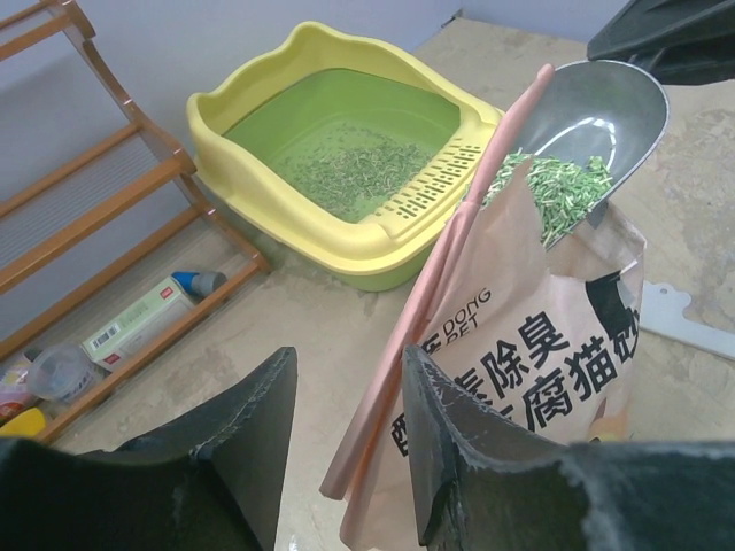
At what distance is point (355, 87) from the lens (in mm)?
645

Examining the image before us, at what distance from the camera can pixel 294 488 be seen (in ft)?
1.288

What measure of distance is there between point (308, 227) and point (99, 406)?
0.307 meters

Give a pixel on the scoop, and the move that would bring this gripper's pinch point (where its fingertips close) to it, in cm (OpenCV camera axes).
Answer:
[609, 105], offset (15.2, -13.1, 12.1)

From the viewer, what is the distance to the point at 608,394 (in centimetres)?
23.0

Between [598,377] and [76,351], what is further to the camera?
[76,351]

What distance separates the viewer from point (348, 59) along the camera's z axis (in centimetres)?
60.4

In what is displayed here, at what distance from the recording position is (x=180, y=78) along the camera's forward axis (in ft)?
1.927

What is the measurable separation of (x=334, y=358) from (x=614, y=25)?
0.357 metres

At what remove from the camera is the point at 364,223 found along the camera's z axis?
43.8 centimetres

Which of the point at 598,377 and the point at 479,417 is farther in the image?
the point at 598,377

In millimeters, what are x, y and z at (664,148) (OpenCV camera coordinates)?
(353, -158, 535)

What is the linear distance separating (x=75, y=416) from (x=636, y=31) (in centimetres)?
58.2

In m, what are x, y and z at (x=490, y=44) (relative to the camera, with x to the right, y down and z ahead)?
(0.201, -0.402, 0.757)

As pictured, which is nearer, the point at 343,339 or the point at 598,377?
the point at 598,377

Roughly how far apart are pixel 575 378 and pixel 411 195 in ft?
0.894

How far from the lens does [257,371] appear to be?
117 mm

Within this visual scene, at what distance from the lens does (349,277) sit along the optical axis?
0.476 metres
